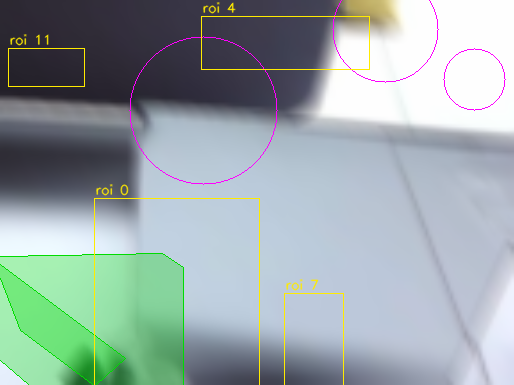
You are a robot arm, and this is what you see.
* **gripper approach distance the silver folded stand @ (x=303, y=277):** 0.193 m.
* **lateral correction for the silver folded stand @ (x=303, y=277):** Right.
